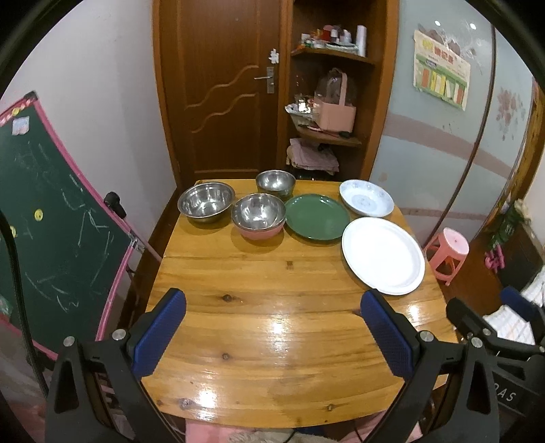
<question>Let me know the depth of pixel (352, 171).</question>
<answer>about 100.1cm</answer>
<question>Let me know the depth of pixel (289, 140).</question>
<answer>about 142.9cm</answer>
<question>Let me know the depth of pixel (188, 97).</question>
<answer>about 116.5cm</answer>
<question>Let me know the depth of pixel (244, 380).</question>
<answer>about 27.2cm</answer>
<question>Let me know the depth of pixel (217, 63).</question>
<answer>about 101.0cm</answer>
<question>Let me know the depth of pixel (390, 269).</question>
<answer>about 42.4cm</answer>
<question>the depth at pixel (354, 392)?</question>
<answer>about 24.9cm</answer>
